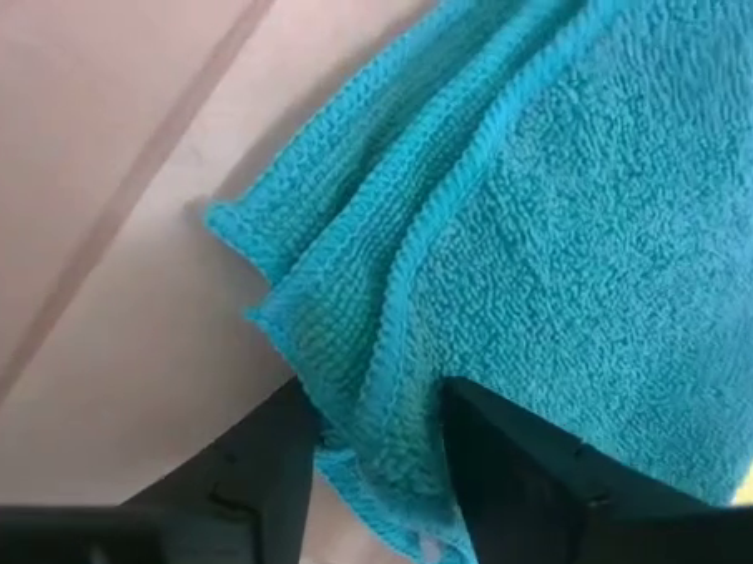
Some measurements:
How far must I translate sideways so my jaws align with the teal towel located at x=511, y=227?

Right: 0.026 m

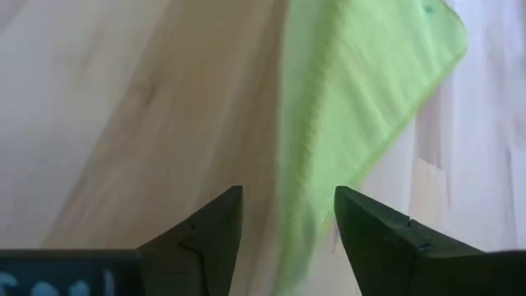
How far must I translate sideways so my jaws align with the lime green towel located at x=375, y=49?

Right: 0.069 m

